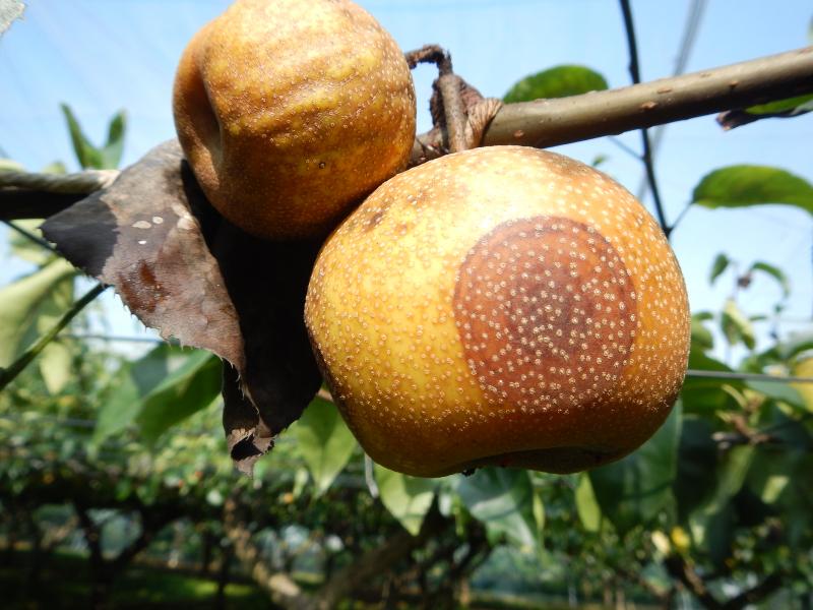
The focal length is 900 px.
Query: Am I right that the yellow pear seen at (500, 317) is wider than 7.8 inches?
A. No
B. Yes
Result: A. No
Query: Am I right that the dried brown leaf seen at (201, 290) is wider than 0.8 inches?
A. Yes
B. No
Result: A. Yes
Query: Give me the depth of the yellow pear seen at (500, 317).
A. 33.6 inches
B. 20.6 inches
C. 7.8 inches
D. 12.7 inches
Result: C. 7.8 inches
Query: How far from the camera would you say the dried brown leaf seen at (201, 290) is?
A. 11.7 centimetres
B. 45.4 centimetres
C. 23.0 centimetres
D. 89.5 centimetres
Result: C. 23.0 centimetres
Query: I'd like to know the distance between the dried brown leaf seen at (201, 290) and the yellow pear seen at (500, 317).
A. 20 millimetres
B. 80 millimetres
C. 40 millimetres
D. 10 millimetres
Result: B. 80 millimetres
